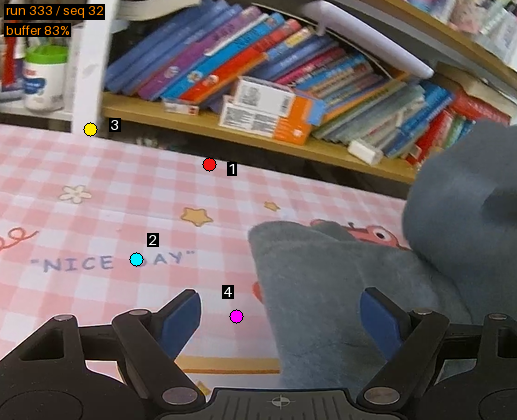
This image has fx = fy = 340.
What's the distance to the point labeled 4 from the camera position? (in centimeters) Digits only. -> 27.4
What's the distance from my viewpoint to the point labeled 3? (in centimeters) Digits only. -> 45.2
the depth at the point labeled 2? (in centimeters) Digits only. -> 29.4
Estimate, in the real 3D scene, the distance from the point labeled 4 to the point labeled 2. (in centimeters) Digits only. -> 10.3
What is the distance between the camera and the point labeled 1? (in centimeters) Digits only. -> 49.0
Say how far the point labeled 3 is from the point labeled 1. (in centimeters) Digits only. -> 18.8
